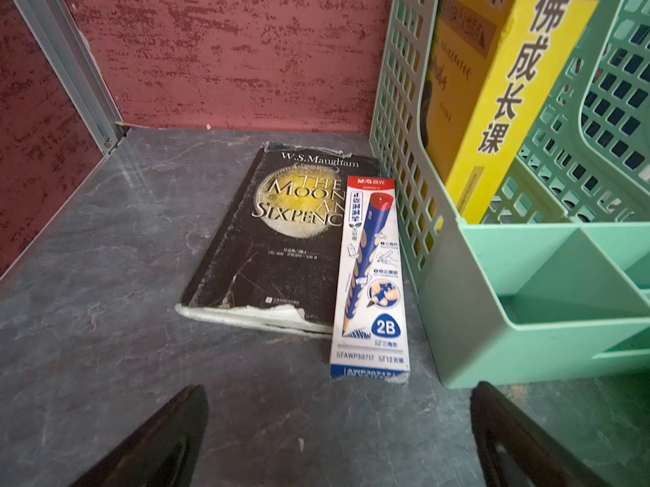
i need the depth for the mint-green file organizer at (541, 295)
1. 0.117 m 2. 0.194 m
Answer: 2. 0.194 m
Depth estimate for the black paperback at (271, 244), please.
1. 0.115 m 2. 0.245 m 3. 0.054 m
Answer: 2. 0.245 m
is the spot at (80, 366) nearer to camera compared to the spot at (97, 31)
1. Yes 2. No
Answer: 1. Yes
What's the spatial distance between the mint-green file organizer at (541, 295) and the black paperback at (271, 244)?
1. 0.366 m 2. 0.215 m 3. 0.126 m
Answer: 2. 0.215 m
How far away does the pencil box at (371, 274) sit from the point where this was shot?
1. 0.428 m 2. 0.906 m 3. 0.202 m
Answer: 3. 0.202 m
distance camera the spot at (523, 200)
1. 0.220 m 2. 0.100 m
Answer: 1. 0.220 m
